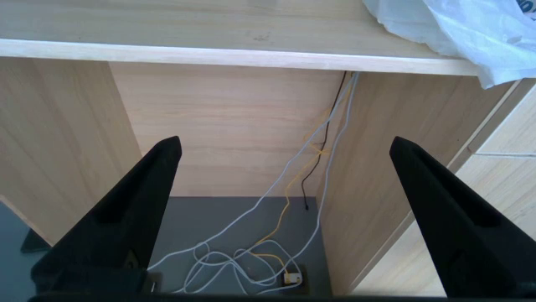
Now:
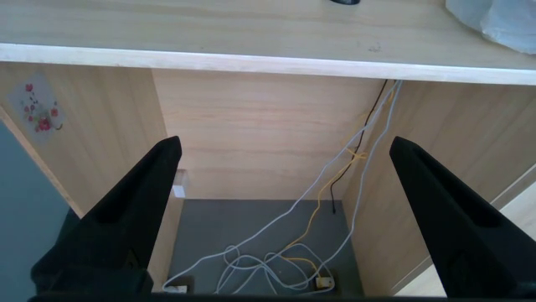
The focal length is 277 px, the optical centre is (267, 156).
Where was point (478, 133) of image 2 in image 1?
[417, 124]
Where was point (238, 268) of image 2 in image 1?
[207, 264]
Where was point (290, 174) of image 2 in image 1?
[260, 171]
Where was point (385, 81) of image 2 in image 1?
[344, 73]
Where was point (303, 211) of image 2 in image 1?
[276, 208]
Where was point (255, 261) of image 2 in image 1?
[223, 257]
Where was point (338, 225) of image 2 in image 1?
[310, 221]
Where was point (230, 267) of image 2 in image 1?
[199, 263]
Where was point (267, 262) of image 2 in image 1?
[236, 259]
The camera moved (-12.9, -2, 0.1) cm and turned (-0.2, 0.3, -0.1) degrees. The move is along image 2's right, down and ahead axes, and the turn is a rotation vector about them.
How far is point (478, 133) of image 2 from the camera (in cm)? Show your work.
In image 1: (417, 124)
Lens distortion: small
With the camera's turn undone = (417, 124) rotated by (0.2, -0.3, 0.1) degrees = (415, 123)
Disparity in x = 415 - 478 = -63 px
Pixels from centre = 415 - 267 = 148 px
Depth = (focal length * move right - pixels from centre * move ahead) / disparity = (277 * (-12.9) - 148 * 0.1) / (-63) = (-3573.3 - 14.8) / (-63) = -3588.1 / (-63) = 57.0 cm
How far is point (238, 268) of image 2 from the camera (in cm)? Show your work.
In image 1: (207, 264)
Lens distortion: small
With the camera's turn undone = (207, 264) rotated by (0.2, -0.3, 0.1) degrees = (205, 263)
Disparity in x = 205 - 238 = -33 px
Pixels from centre = 205 - 267 = -62 px
Depth = (focal length * move right - pixels from centre * move ahead) / disparity = (277 * (-12.9) - (-62) * 0.1) / (-33) = (-3573.3 - (-6.2)) / (-33) = -3567.1 / (-33) = 108.1 cm
